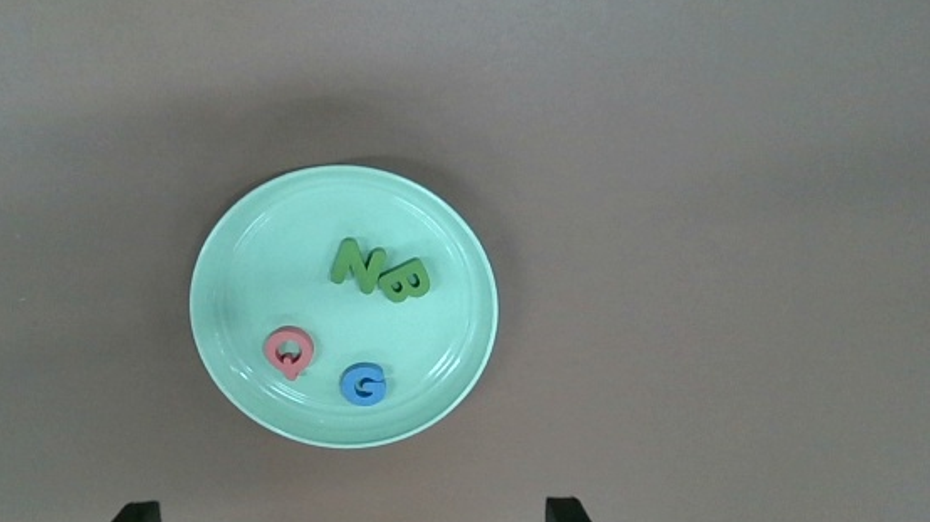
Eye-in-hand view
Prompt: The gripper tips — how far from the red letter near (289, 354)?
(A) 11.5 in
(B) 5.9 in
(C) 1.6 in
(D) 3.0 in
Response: (A) 11.5 in

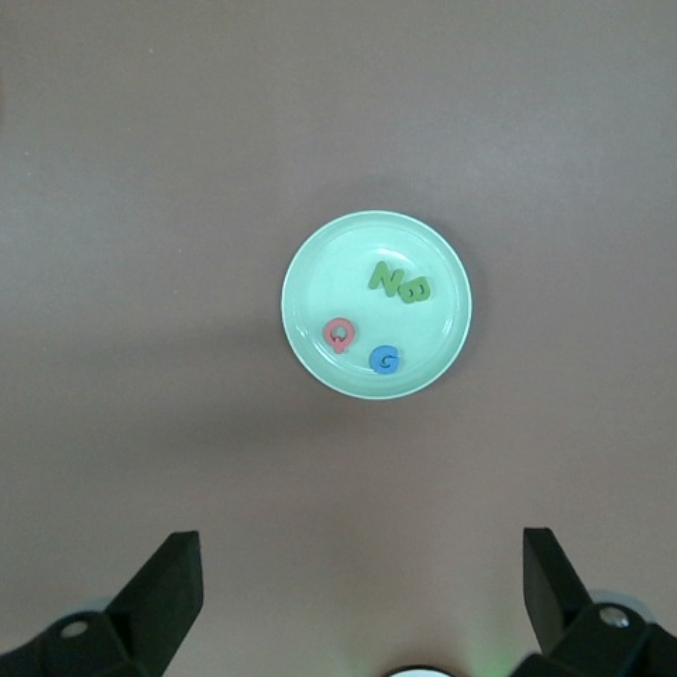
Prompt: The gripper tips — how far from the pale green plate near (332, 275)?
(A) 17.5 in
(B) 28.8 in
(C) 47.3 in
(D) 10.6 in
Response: (A) 17.5 in

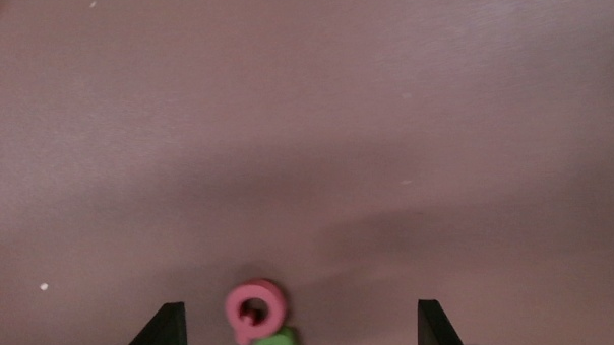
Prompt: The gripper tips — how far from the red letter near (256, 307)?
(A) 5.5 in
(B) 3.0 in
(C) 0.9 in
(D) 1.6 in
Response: (B) 3.0 in

